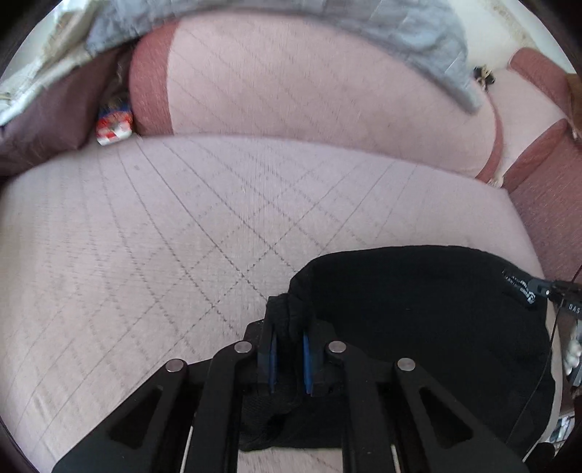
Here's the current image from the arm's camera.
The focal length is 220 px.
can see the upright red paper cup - NO.
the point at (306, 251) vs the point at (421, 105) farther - The point at (421, 105).
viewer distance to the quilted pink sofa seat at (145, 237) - 6.9 inches.
